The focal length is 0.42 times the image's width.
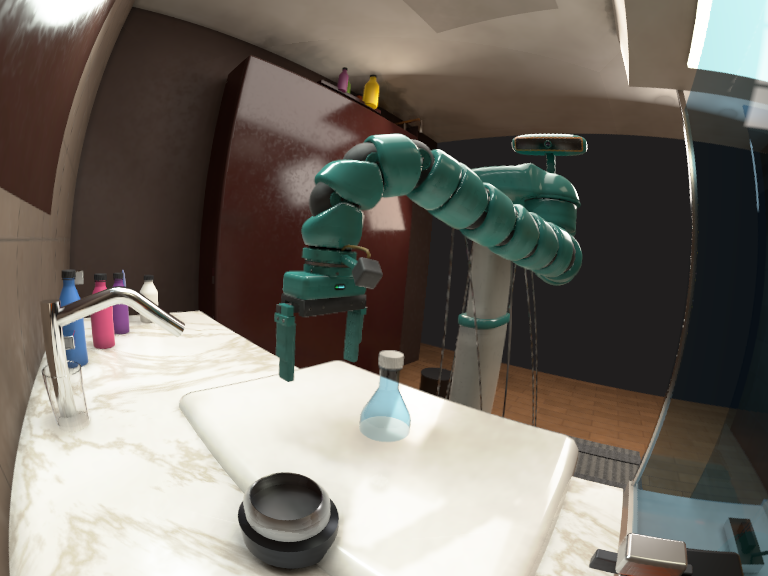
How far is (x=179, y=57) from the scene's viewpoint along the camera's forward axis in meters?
1.259

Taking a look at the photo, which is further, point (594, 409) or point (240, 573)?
point (594, 409)

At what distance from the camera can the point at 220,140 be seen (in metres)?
1.456

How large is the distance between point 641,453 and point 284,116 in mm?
3281

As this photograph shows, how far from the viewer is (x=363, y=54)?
1.789m

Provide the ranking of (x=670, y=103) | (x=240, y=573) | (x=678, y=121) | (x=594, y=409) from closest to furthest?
(x=240, y=573)
(x=670, y=103)
(x=678, y=121)
(x=594, y=409)

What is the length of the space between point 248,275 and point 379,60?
170.8 centimetres

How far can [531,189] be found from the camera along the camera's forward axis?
28.25 inches

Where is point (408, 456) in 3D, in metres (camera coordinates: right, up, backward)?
(0.032, -0.220, -0.376)

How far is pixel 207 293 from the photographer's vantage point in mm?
1524

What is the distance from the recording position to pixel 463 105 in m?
2.432

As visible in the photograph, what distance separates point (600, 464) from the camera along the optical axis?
151.7cm

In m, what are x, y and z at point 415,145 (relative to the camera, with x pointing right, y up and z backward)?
(0.041, 0.186, -0.388)

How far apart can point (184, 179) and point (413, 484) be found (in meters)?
1.865

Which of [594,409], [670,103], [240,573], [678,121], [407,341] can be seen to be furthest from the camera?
[407,341]

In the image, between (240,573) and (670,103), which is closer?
(240,573)

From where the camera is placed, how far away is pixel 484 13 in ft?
4.001

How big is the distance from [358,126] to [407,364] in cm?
254.5

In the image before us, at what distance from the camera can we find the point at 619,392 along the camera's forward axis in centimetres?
271.3

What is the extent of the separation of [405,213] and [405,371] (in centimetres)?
167.3

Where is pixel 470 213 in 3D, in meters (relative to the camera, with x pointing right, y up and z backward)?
(0.125, 0.108, -0.441)

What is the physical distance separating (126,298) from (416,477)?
1.581ft

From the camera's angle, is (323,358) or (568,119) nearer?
(323,358)
